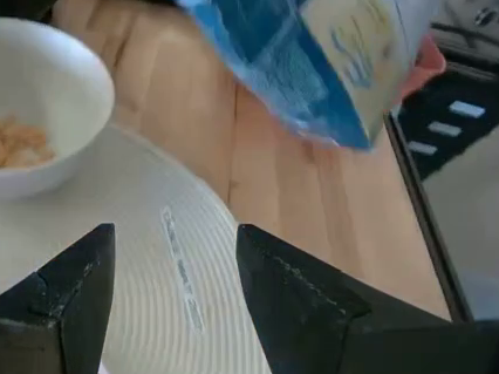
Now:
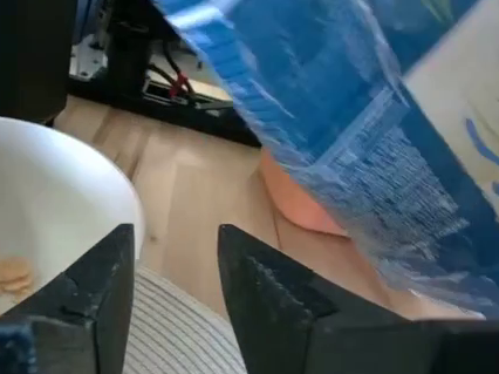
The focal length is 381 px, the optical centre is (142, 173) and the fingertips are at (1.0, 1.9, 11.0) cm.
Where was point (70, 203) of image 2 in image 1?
[67, 86]
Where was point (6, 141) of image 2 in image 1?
[17, 40]
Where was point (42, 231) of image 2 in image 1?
[49, 106]
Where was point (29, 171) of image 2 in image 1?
[35, 65]
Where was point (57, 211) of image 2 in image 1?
[59, 92]
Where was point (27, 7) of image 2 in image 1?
out of view
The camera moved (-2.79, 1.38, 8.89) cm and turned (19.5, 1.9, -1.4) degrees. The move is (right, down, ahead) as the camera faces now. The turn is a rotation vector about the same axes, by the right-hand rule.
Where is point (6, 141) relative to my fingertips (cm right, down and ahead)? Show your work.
Match in image 1: (17, 40)
Lens distortion: small
With the camera's turn undone = (17, 40) rotated by (-19.5, -1.9, 1.4) degrees = (12, 171)
Disparity in y = 171 - 141 = 30 px
Pixels from centre = 171 - 173 = -2 px
Depth = (focal length * move down - pixels from centre * move ahead) / disparity = (381 * 1.38 - (-2) * 8.89) / 30 = (525.78 - (-17.78)) / 30 = 543.56 / 30 = 18.1 cm
Right of the camera = (x - centre x) * depth / focal length = (6 - 142) * 18.1 / 381 = -6.5 cm
Down from the camera = (y - centre y) * depth / focal length = (141 - 173) * 18.1 / 381 = -1.5 cm
Offset = (right, down, depth) - fingertips = (-6.5, -1.5, 18.1) - (1.0, 1.9, 11.0) = (-7.5, -3.4, 7.1) cm
Between the fingers? no
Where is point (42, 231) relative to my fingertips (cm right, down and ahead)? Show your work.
Match in image 1: (49, 106)
Lens distortion: small
With the camera's turn undone = (49, 106) rotated by (-19.5, -1.9, 1.4) degrees = (36, 234)
Disparity in x = 36 - 42 = -6 px, too small to triangulate
Depth ~ 19.3 cm
Right of the camera = (x - centre x) * depth / focal length = (42 - 142) * 19.3 / 381 = -5.1 cm
Down from the camera = (y - centre y) * depth / focal length = (231 - 173) * 19.3 / 381 = 2.9 cm
Offset = (right, down, depth) - fingertips = (-5.1, 2.9, 19.3) - (1.0, 1.9, 11.0) = (-6.1, 1.0, 8.3) cm
Between the fingers? no
